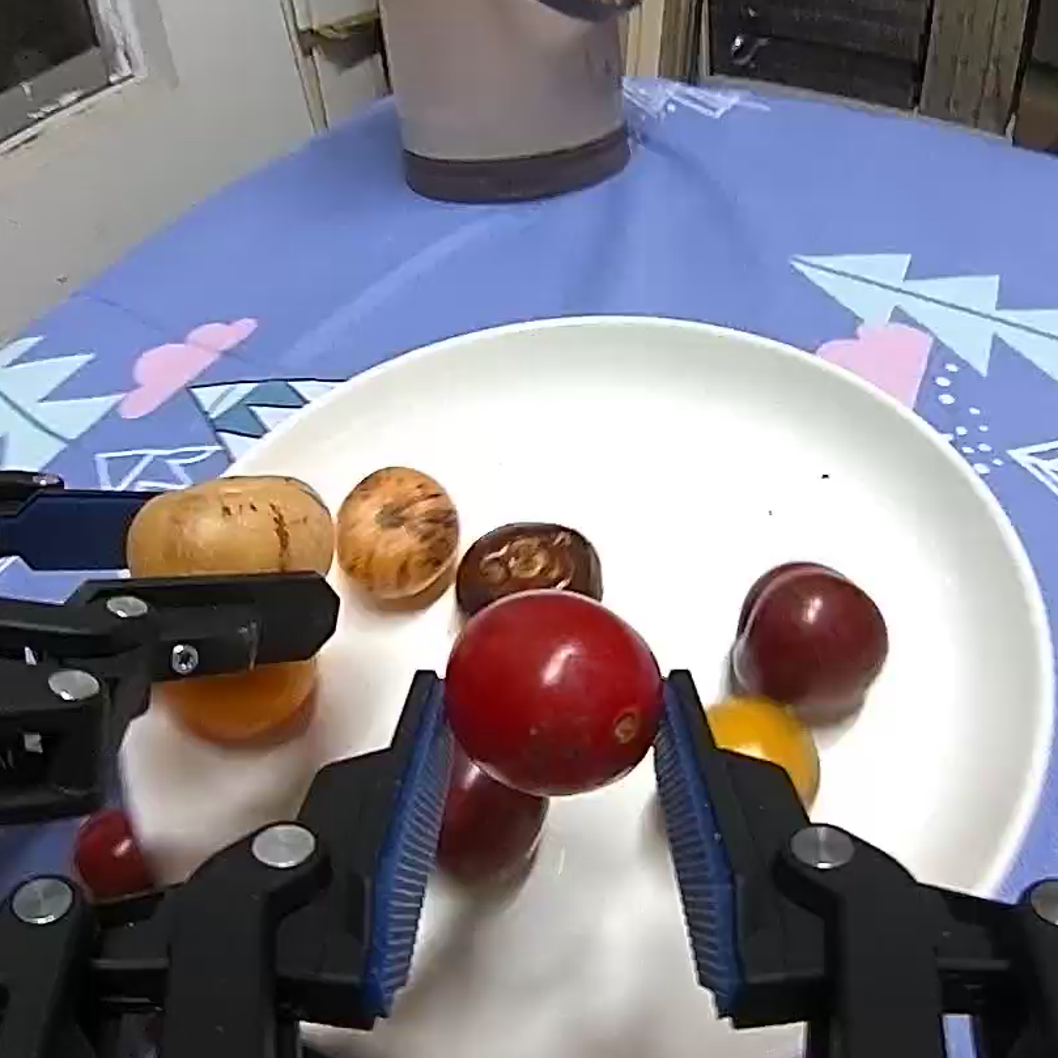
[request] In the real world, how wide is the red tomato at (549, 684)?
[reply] Roughly 0.030 m.
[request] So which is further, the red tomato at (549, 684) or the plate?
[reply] The plate.
